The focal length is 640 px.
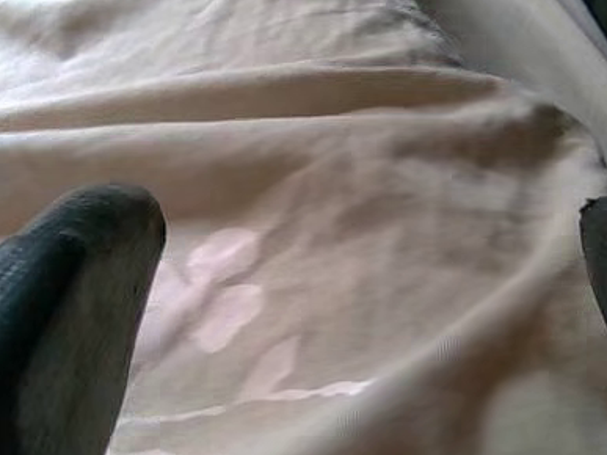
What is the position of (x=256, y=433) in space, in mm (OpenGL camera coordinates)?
(-9, -41, -127)

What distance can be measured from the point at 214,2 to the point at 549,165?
14.3 cm

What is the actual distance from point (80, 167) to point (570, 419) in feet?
0.478

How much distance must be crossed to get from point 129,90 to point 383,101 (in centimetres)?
8.3

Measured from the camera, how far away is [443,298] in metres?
0.140

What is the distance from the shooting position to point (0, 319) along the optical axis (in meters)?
0.064

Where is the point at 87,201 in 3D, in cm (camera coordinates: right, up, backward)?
(-2.8, 0.4, -8.6)

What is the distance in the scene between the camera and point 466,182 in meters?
0.164

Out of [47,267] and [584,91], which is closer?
[47,267]

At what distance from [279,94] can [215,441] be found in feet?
0.350

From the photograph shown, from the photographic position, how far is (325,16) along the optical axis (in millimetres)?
224

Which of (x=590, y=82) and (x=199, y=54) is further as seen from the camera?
(x=590, y=82)

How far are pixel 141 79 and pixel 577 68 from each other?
0.906 ft

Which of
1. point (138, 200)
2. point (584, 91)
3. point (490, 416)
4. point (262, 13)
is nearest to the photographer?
point (138, 200)

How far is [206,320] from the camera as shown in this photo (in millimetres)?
150

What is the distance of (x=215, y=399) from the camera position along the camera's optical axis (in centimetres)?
13.6

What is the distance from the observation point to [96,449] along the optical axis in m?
0.082

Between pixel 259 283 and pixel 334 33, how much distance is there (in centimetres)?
10.6

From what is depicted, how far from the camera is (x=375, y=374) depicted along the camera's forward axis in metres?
0.130

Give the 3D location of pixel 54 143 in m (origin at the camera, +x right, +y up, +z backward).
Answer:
(-0.074, 0.025, -0.194)

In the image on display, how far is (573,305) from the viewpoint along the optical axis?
0.132 meters

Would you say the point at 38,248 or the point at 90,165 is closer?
the point at 38,248

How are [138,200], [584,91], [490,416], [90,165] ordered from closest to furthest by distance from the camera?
1. [138,200]
2. [490,416]
3. [90,165]
4. [584,91]
